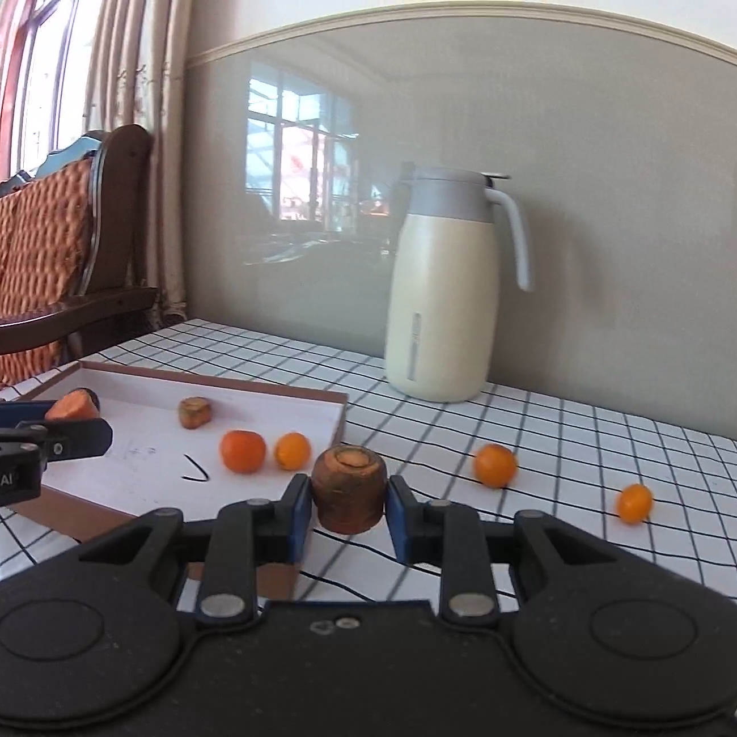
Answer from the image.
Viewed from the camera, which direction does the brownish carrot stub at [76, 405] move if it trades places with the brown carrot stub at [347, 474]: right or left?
right

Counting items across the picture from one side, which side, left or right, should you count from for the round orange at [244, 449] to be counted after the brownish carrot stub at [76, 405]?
left

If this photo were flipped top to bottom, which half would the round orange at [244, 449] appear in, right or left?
left

